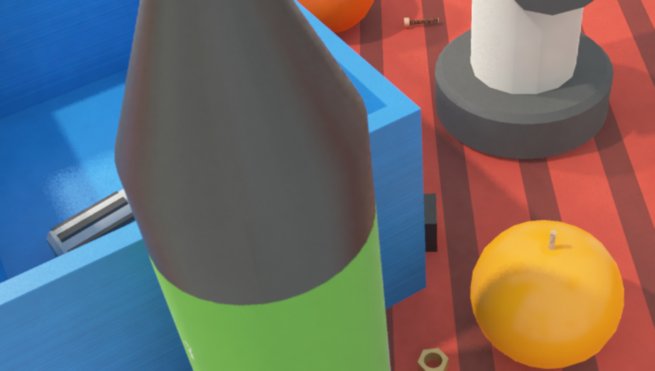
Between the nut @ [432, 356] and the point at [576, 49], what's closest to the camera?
The nut @ [432, 356].
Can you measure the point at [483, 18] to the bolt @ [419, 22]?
Approximately 0.141 metres.
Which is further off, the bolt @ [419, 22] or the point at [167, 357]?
The bolt @ [419, 22].
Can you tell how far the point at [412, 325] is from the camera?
Approximately 0.410 metres.
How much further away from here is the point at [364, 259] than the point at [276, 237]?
Approximately 0.033 metres.
